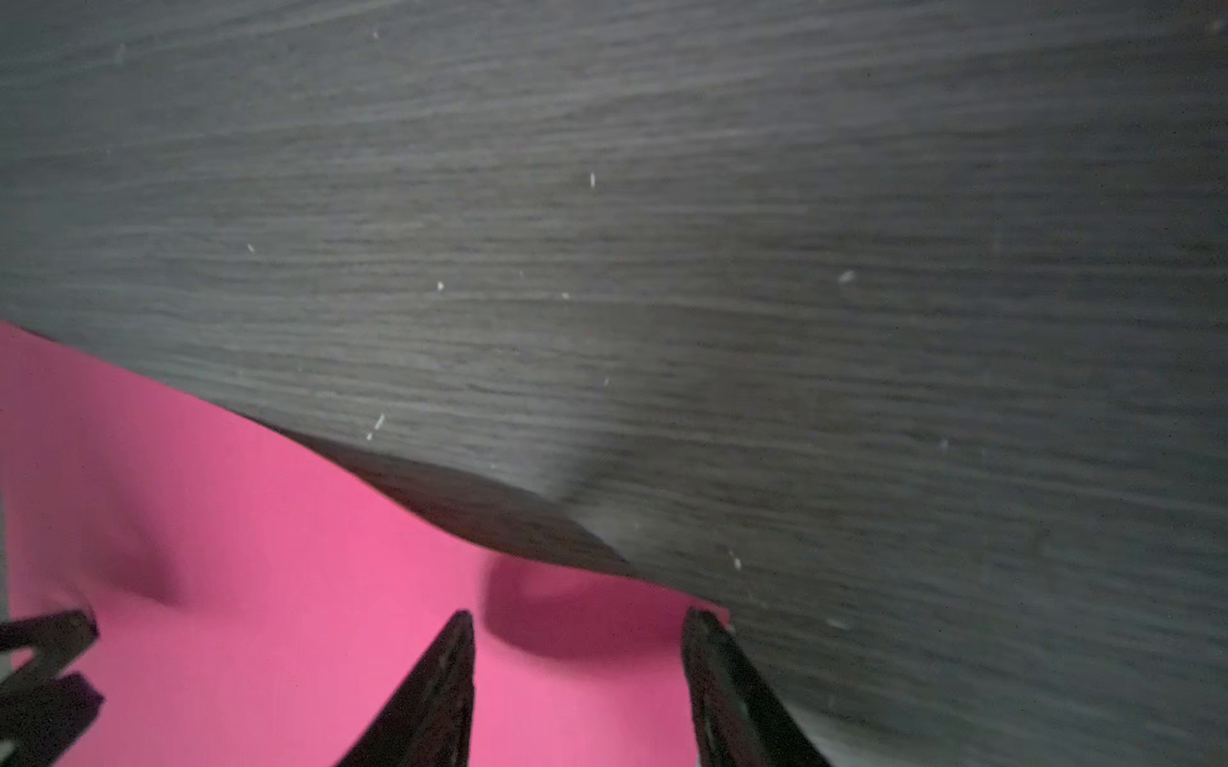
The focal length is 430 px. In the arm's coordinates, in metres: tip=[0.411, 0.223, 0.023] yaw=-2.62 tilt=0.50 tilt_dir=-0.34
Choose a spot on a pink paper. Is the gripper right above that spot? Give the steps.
Pink paper: at (270, 592)
Going straight down, the gripper lands at: (607, 612)
Offset right in the picture: about -0.106 m
Offset up in the picture: about -0.012 m, after correcting for the viewing angle (in raw pixels, the point is above the landing spot)
Picture right, in the arm's axes = (cos(yaw), sin(yaw)) = (cos(-2.62), sin(-2.62)) = (-0.867, -0.498)
Picture up, in the arm's axes = (-sin(yaw), cos(yaw)) = (0.498, -0.867)
Move = offset right * picture right + offset up * picture up = -0.106 * (-0.867, -0.498) + (-0.012) * (0.498, -0.867) = (0.086, 0.063) m
Goal = tip + move = (0.411, 0.223) + (0.086, 0.063) = (0.497, 0.286) m
Distance to move = sqrt(0.086^2 + 0.063^2) = 0.107 m
Lined up (within 0.02 m)? 0.107 >= 0.02, so no
